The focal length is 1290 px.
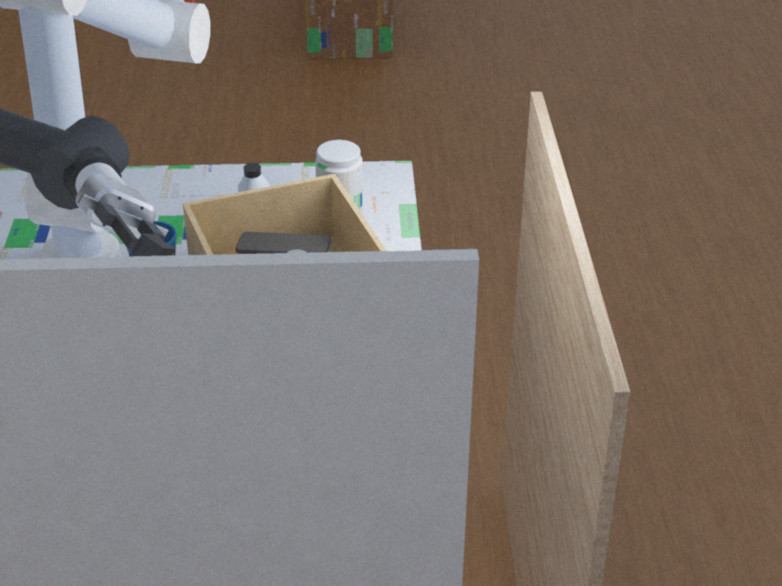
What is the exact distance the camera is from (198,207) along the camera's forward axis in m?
2.080

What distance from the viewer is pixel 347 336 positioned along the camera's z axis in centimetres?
139.9

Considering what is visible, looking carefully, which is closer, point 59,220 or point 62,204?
point 62,204

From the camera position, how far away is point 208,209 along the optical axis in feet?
6.856

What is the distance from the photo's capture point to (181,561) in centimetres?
159.8

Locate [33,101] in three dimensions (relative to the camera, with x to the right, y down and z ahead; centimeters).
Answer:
(-54.1, -29.1, 194.9)

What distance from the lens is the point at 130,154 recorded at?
4181mm

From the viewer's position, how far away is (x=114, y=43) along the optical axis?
485.5 centimetres

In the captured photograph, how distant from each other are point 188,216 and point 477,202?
1.996 meters

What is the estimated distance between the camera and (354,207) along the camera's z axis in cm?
206.8

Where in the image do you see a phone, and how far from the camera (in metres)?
[281,243], 2.075 metres

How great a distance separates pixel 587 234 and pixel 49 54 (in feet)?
7.244

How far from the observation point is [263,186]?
2.177m

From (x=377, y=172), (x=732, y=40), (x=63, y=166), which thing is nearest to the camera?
(x=63, y=166)

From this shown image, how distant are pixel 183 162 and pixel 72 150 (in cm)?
245.6

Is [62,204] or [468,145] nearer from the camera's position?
[62,204]

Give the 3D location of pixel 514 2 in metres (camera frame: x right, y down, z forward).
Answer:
(0.495, -1.167, 5.167)

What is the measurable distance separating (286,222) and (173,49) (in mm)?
339
